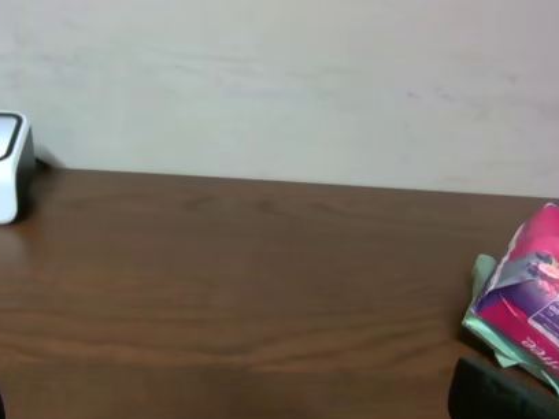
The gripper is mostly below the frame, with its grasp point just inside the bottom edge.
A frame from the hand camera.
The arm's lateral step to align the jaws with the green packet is 22 cm right.
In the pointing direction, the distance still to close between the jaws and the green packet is 19 cm.
